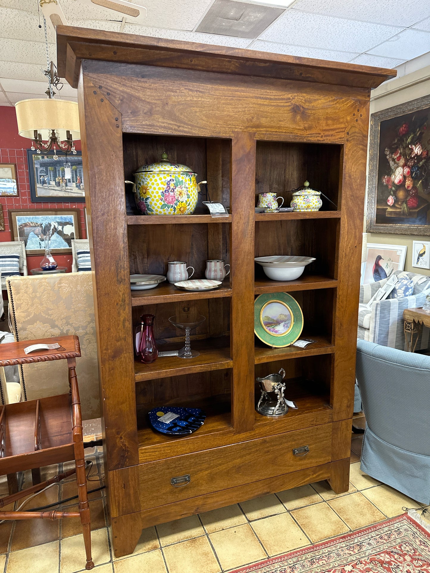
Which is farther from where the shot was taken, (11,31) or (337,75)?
(11,31)

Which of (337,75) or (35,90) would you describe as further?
(35,90)

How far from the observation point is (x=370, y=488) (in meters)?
2.04

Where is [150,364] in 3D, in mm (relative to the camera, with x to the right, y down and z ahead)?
(-277, 334, 1685)

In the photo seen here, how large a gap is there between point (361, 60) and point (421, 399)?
3414 mm

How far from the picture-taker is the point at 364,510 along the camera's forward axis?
1.89 m

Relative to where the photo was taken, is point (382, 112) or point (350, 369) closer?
point (350, 369)

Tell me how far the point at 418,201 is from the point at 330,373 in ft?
9.36

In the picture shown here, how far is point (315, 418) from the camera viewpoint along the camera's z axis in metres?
1.91

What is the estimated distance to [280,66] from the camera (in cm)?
151

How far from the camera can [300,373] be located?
2293 mm

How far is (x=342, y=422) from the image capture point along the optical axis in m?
1.97

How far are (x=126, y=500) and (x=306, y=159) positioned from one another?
5.89 feet

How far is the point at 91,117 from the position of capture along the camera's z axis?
1.37 m

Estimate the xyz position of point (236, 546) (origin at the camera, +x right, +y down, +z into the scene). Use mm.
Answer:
(91, 1118, 1698)

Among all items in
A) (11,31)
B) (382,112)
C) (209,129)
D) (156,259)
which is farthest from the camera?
(382,112)

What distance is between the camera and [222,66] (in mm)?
1462

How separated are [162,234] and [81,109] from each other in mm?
620

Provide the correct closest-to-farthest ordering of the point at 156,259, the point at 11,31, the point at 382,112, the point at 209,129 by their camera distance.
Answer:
the point at 209,129 < the point at 156,259 < the point at 11,31 < the point at 382,112

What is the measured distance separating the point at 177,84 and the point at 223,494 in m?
1.72

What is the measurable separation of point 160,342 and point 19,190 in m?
4.80

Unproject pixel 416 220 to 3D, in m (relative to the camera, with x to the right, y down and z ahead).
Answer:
(2.08, -0.68, 4.08)

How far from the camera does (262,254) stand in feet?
6.78
